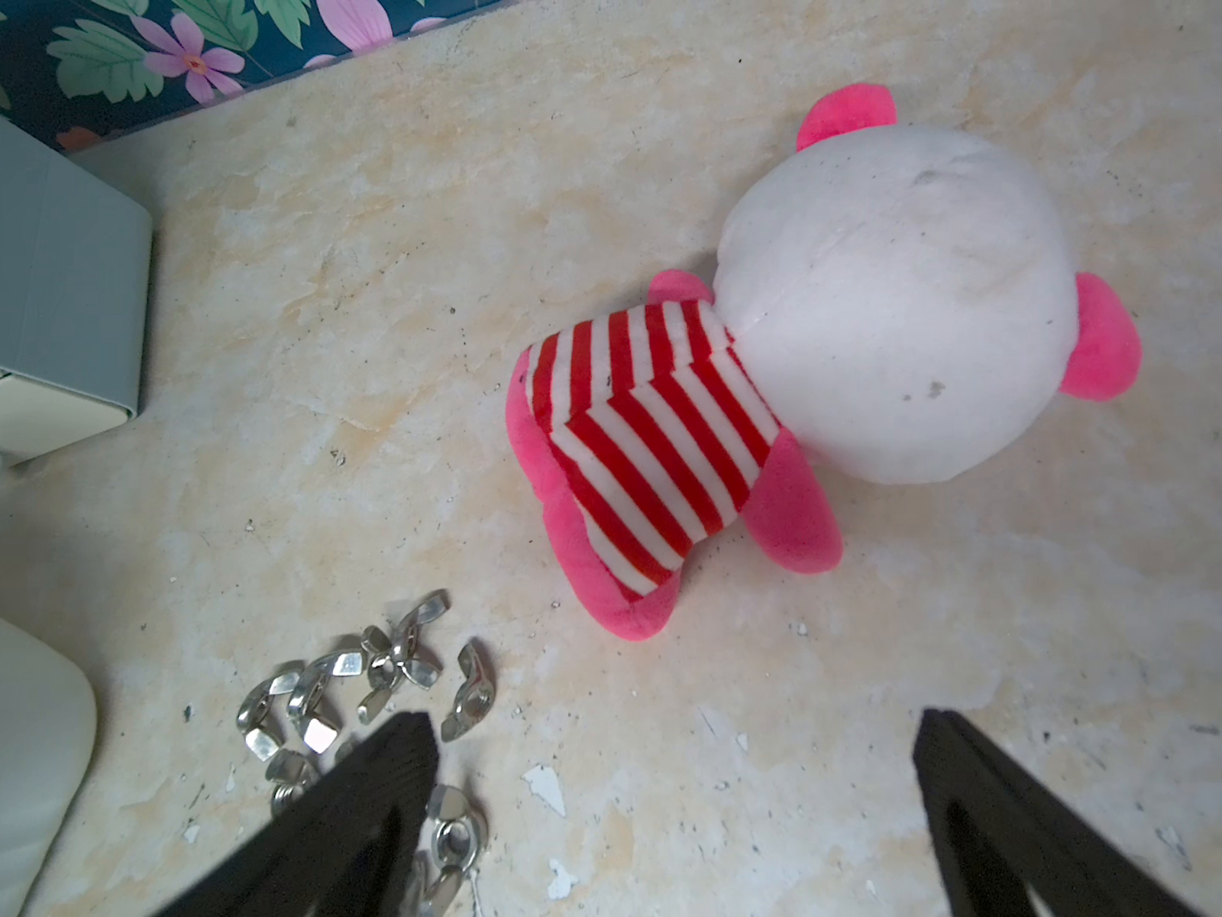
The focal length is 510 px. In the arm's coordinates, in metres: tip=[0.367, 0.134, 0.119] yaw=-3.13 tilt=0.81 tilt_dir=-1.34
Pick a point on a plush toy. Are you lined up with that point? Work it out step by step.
Plush toy: pixel (899, 322)
Where the gripper would land if lowered straight down: (714, 687)
Gap right in the picture ≈ 0.060 m
Gap up in the picture ≈ 0.092 m
Picture right, in the arm's axes = (cos(yaw), sin(yaw)) = (cos(-3.13), sin(-3.13)) = (-1.000, -0.012)
Picture up, in the arm's axes = (-sin(yaw), cos(yaw)) = (0.012, -1.000)
Move = gap right × picture right + gap up × picture up = 0.060 × (-1.000, -0.012) + 0.092 × (0.012, -1.000) = (-0.059, -0.093) m
New position = tip + move = (0.367, 0.134) + (-0.059, -0.093) = (0.308, 0.041) m
Distance to move = √((-0.059)² + (-0.093)²) = 0.110 m
Lined up (within 0.02 m)? 0.110 ≥ 0.02, so no
